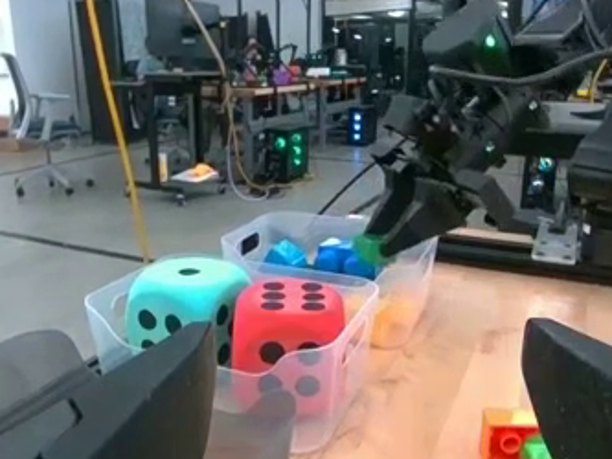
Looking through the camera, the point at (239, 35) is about 4.40 meters away.
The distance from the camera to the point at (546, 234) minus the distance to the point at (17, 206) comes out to -3.18 meters.
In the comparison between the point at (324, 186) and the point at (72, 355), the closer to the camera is the point at (72, 355).
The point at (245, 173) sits 4.52 meters from the camera.
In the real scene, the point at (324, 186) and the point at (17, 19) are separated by 3.38 meters, point to point.
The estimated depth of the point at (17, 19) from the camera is 5.47 meters.
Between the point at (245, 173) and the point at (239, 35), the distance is 1.01 meters.
